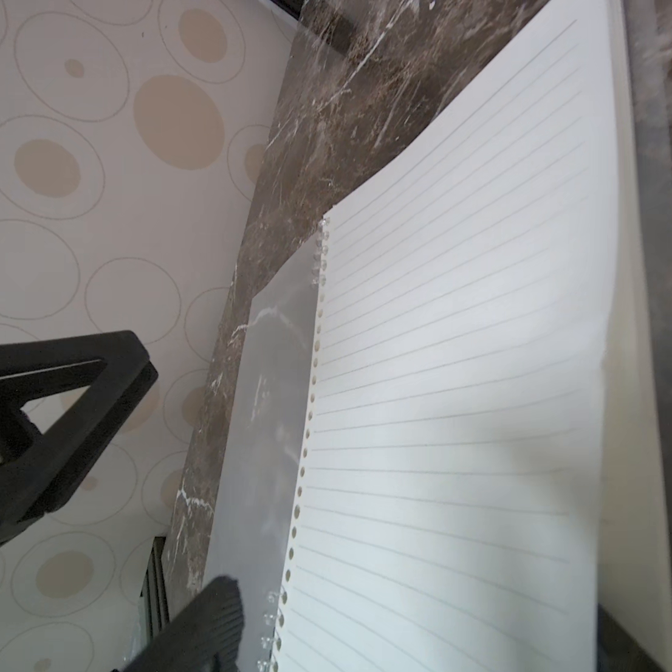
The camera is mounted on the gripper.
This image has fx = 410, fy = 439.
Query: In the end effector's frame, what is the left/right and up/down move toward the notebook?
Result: 1.4 centimeters to the right, 3.9 centimeters down.
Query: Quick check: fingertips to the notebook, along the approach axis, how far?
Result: About 1.8 centimeters.
